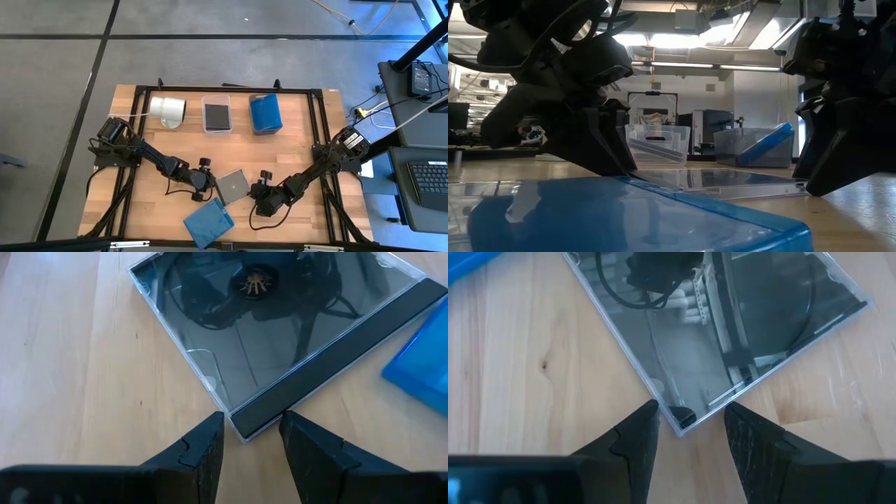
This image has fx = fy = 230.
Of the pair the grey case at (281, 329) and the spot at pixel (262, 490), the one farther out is the grey case at (281, 329).
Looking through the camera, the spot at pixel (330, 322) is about 0.12 m away.
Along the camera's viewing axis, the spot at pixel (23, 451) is 0.13 m out.
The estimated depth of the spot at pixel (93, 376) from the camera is 0.14 m.
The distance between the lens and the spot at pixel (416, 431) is 0.10 m.
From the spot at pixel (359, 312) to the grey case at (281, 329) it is 0.04 m.
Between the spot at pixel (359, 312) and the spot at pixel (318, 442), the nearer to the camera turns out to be the spot at pixel (318, 442).
